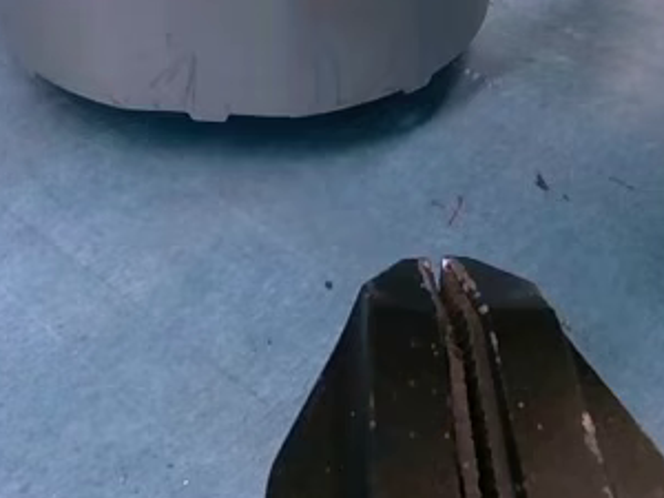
Operator: Find the distance between point 47,85 and the camera. Reply in plain English.
Robot: It's about 15.9cm away.
Operator: For this image, determine the depth of point 636,131. Reply in plain English.
Robot: Looks like 15.1cm.
Operator: What is the distance between point 481,297 and point 636,131, measured point to point? Reply in plain English.
Robot: About 8.0cm, straight-line.
Operator: Kindly provide the distance between point 523,9 and point 67,138. Reply in plain English.
Robot: I'd say 9.7cm.
Operator: How far back from the lens is point 481,297? Reply in plain English.
Robot: It's about 8.6cm away.
Operator: Give me the range from the camera to point 67,138. Reply in plain English.
Robot: 14.8cm.
Operator: Give me the depth of point 523,9. Reply in plain English.
Robot: Approximately 18.2cm.
